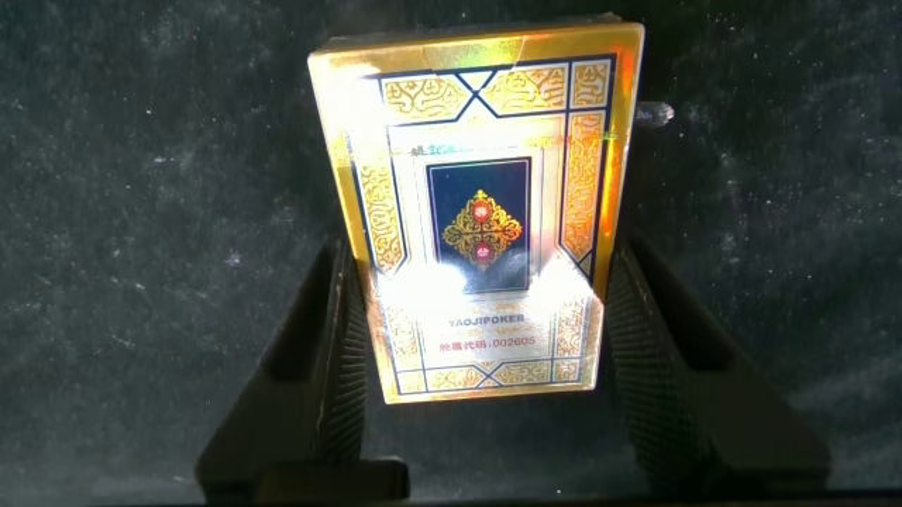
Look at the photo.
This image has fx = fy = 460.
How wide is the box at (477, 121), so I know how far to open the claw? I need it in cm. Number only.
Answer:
6.1
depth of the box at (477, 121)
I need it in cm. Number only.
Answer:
9.1
